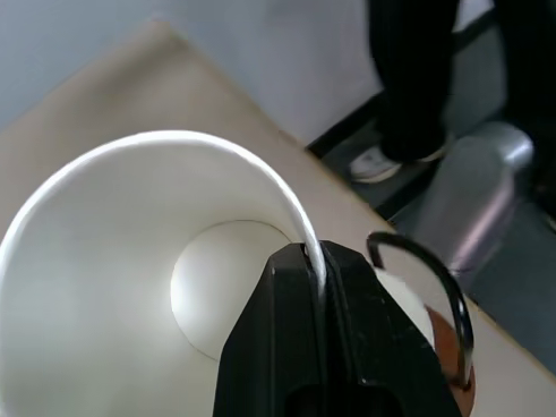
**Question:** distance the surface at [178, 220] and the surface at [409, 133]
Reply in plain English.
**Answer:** Approximately 36 inches.

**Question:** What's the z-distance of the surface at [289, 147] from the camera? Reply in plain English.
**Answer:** The depth is 16 inches.

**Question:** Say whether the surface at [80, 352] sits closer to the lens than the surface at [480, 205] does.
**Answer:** Yes.

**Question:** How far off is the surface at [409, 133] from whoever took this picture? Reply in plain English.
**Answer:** I'd say 38 inches.

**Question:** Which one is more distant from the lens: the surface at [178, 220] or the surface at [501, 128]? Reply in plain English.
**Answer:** The surface at [501, 128], I'd say.

